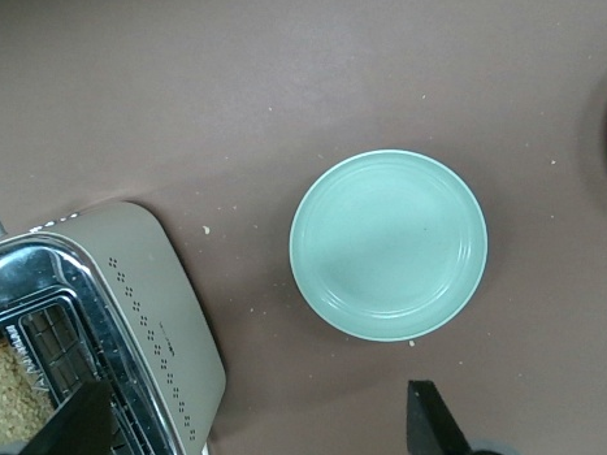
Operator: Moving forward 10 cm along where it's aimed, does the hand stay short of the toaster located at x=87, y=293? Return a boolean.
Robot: true
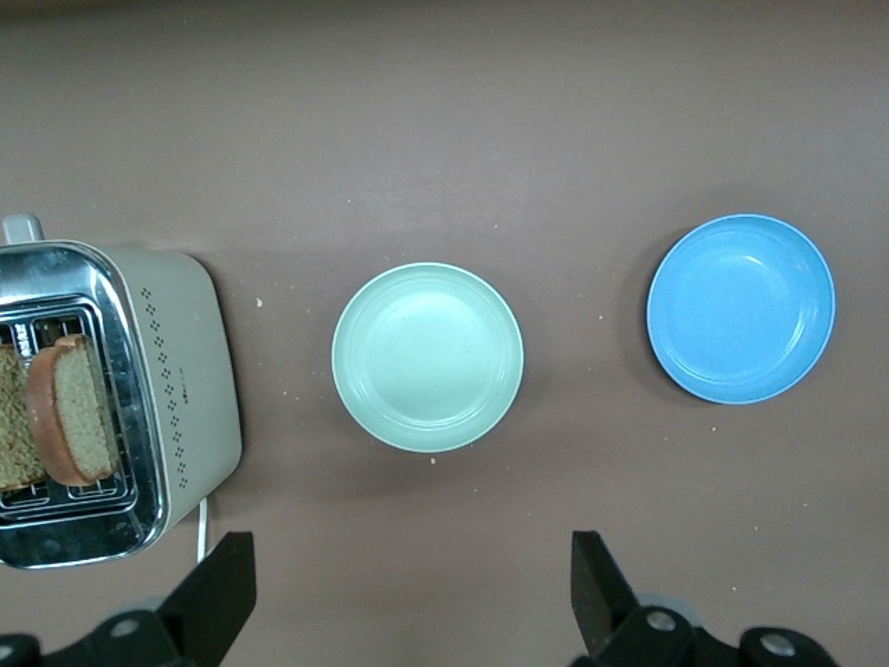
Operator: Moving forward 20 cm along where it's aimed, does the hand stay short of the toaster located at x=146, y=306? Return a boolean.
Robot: true
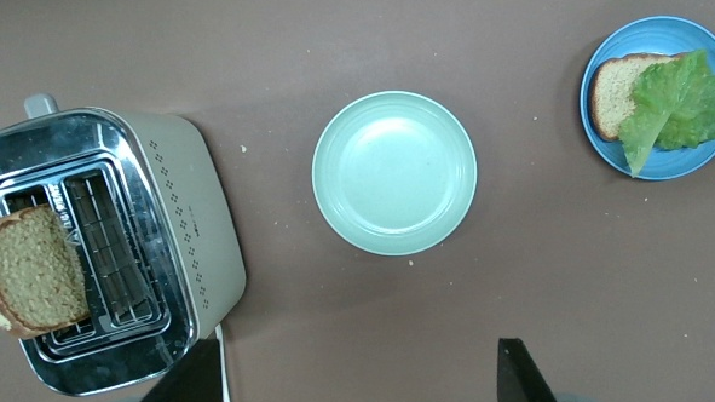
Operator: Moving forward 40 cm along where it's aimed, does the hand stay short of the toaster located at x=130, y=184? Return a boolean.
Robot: false
